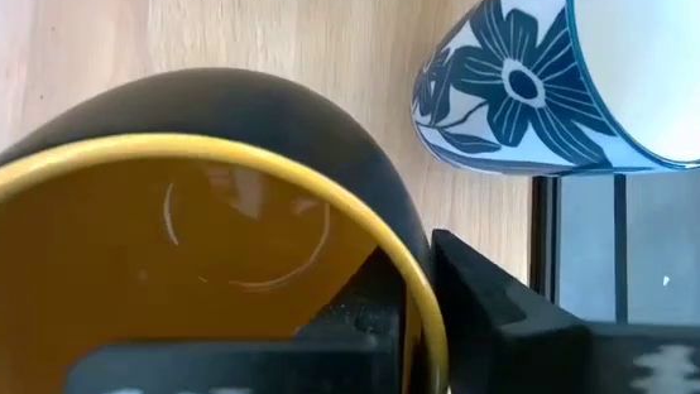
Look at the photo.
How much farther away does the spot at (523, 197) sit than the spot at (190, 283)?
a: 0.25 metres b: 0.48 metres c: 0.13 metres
a
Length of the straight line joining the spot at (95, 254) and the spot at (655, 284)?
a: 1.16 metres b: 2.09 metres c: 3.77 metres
b
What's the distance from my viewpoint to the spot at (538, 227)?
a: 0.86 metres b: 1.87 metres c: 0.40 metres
c
